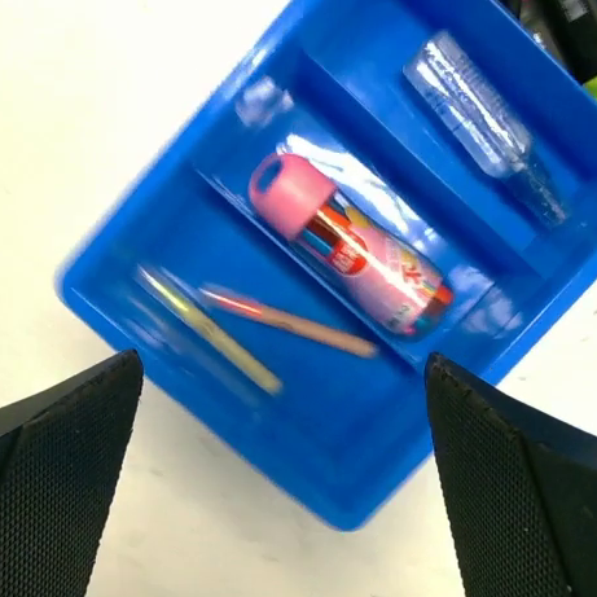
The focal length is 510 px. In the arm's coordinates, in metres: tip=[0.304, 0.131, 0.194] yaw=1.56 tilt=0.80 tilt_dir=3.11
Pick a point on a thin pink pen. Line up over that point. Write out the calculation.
Thin pink pen: pixel (290, 321)
Going straight down, the gripper lands at: (289, 305)
Offset right in the image ~ 0.001 m
Offset up in the image ~ -0.010 m
Image right, in the arm's axes = (cos(yaw), sin(yaw)) = (cos(1.56), sin(1.56)) = (0.011, 1.000)
Image up, in the arm's axes = (-sin(yaw), cos(yaw)) = (-1.000, 0.011)
Move = offset right * image right + offset up * image up = 0.001 * (0.011, 1.000) + (-0.010) * (-1.000, 0.011) = (0.010, 0.001) m
Target = tip + move = (0.304, 0.131) + (0.010, 0.001) = (0.314, 0.132) m
Distance to move = sqrt(0.010**2 + 0.001**2) = 0.010 m
Lined up before moving (within 0.02 m)? 0.010 < 0.02, so yes
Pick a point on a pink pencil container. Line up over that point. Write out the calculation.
Pink pencil container: pixel (349, 246)
Going straight down, the gripper lands at: (289, 305)
Offset right in the image ~ 0.034 m
Offset up in the image ~ 0.036 m
Image right, in the arm's axes = (cos(yaw), sin(yaw)) = (cos(1.56), sin(1.56)) = (0.011, 1.000)
Image up, in the arm's axes = (-sin(yaw), cos(yaw)) = (-1.000, 0.011)
Move = offset right * image right + offset up * image up = 0.034 * (0.011, 1.000) + 0.036 * (-1.000, 0.011) = (-0.036, 0.034) m
Target = tip + move = (0.304, 0.131) + (-0.036, 0.034) = (0.268, 0.165) m
Distance to move = sqrt((-0.036)**2 + 0.034**2) = 0.050 m
Lined up before moving (within 0.02 m)? 0.050 >= 0.02, so no
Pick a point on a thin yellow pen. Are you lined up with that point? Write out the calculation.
Thin yellow pen: pixel (213, 330)
Going straight down, the gripper lands at: (289, 305)
Offset right in the image ~ -0.048 m
Offset up in the image ~ -0.017 m
Image right, in the arm's axes = (cos(yaw), sin(yaw)) = (cos(1.56), sin(1.56)) = (0.011, 1.000)
Image up, in the arm's axes = (-sin(yaw), cos(yaw)) = (-1.000, 0.011)
Move = offset right * image right + offset up * image up = -0.048 * (0.011, 1.000) + (-0.017) * (-1.000, 0.011) = (0.016, -0.048) m
Target = tip + move = (0.304, 0.131) + (0.016, -0.048) = (0.320, 0.083) m
Distance to move = sqrt(0.016**2 + (-0.048)**2) = 0.051 m
Lined up (within 0.02 m)? 0.051 >= 0.02, so no
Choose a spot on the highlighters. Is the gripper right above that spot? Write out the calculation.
Highlighters: pixel (595, 45)
Going straight down, the gripper lands at: (289, 305)
Offset right in the image ~ 0.175 m
Offset up in the image ~ 0.154 m
Image right, in the arm's axes = (cos(yaw), sin(yaw)) = (cos(1.56), sin(1.56)) = (0.011, 1.000)
Image up, in the arm's axes = (-sin(yaw), cos(yaw)) = (-1.000, 0.011)
Move = offset right * image right + offset up * image up = 0.175 * (0.011, 1.000) + 0.154 * (-1.000, 0.011) = (-0.152, 0.177) m
Target = tip + move = (0.304, 0.131) + (-0.152, 0.177) = (0.152, 0.308) m
Distance to move = sqrt((-0.152)**2 + 0.177**2) = 0.233 m
Lined up (within 0.02 m)? 0.233 >= 0.02, so no
